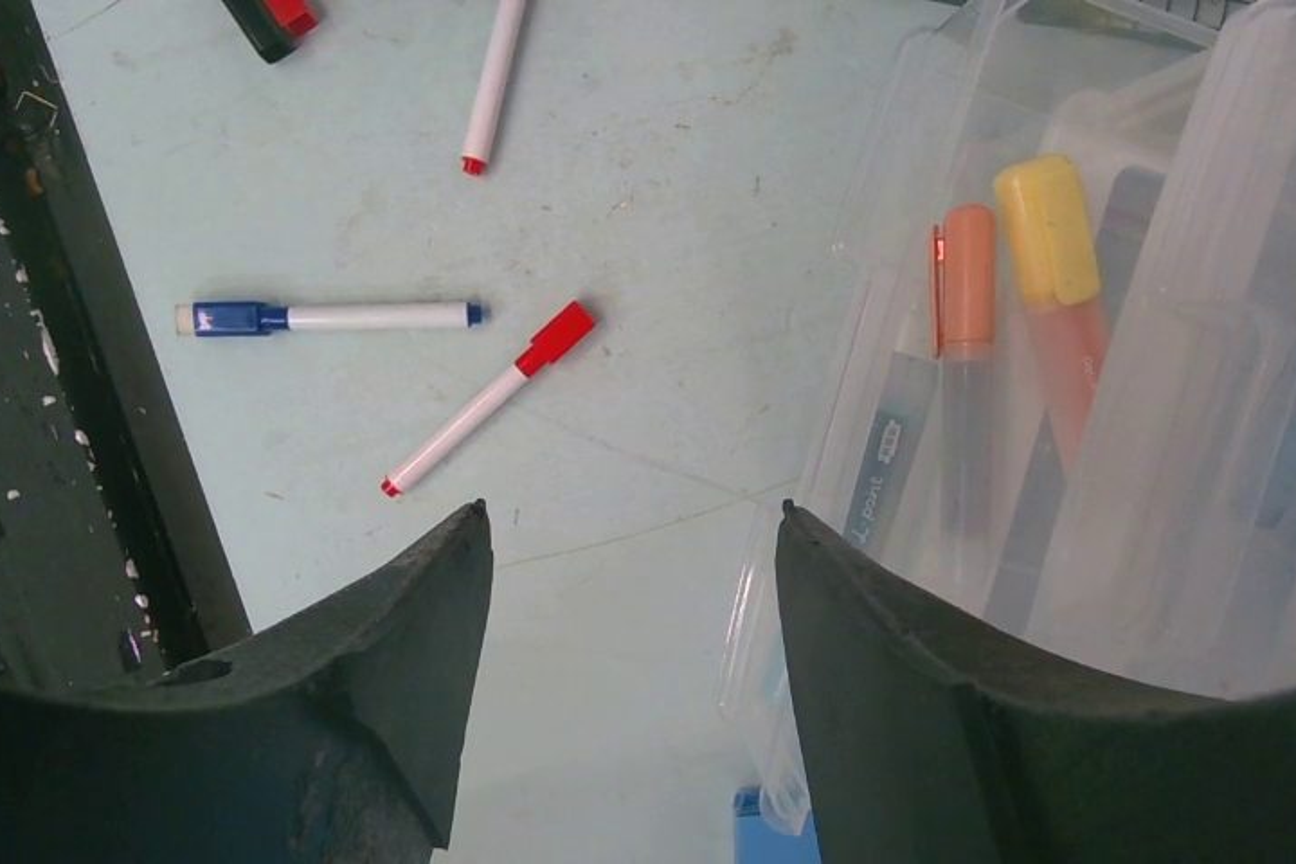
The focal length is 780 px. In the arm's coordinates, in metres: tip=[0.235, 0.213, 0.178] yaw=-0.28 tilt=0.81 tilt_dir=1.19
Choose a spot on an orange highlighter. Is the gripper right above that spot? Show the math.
Orange highlighter: pixel (1041, 197)
Where the gripper would land: (591, 438)
Offset right in the picture ≈ 0.129 m
Offset up in the picture ≈ 0.081 m
Picture right, in the arm's axes = (cos(yaw), sin(yaw)) = (cos(-0.28), sin(-0.28)) = (0.961, -0.276)
Picture up, in the arm's axes = (-sin(yaw), cos(yaw)) = (0.276, 0.961)
Move = offset right × picture right + offset up × picture up = 0.129 × (0.961, -0.276) + 0.081 × (0.276, 0.961) = (0.146, 0.042) m
New position = tip + move = (0.235, 0.213) + (0.146, 0.042) = (0.381, 0.255) m
Distance to move = √(0.146² + 0.042²) = 0.152 m
Lined up (within 0.02 m)? 0.152 ≥ 0.02, so no
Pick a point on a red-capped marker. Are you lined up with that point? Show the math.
Red-capped marker: pixel (575, 323)
Where the gripper would land: (591, 438)
Offset right in the picture ≈ -0.007 m
Offset up in the picture ≈ 0.046 m
Picture right, in the arm's axes = (cos(yaw), sin(yaw)) = (cos(-0.28), sin(-0.28)) = (0.961, -0.276)
Picture up, in the arm's axes = (-sin(yaw), cos(yaw)) = (0.276, 0.961)
Move = offset right × picture right + offset up × picture up = -0.007 × (0.961, -0.276) + 0.046 × (0.276, 0.961) = (0.006, 0.046) m
New position = tip + move = (0.235, 0.213) + (0.006, 0.046) = (0.241, 0.259) m
Distance to move = √(0.006² + 0.046²) = 0.046 m
Lined up (within 0.02 m)? 0.046 ≥ 0.02, so no
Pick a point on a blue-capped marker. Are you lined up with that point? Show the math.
Blue-capped marker: pixel (218, 315)
Where the gripper would land: (591, 438)
Offset right in the picture ≈ -0.139 m
Offset up in the picture ≈ 0.048 m
Picture right, in the arm's axes = (cos(yaw), sin(yaw)) = (cos(-0.28), sin(-0.28)) = (0.961, -0.276)
Picture up, in the arm's axes = (-sin(yaw), cos(yaw)) = (0.276, 0.961)
Move = offset right × picture right + offset up × picture up = -0.139 × (0.961, -0.276) + 0.048 × (0.276, 0.961) = (-0.120, 0.084) m
New position = tip + move = (0.235, 0.213) + (-0.120, 0.084) = (0.115, 0.297) m
Distance to move = √((-0.120)² + 0.084²) = 0.146 m
Lined up (within 0.02 m)? 0.146 ≥ 0.02, so no
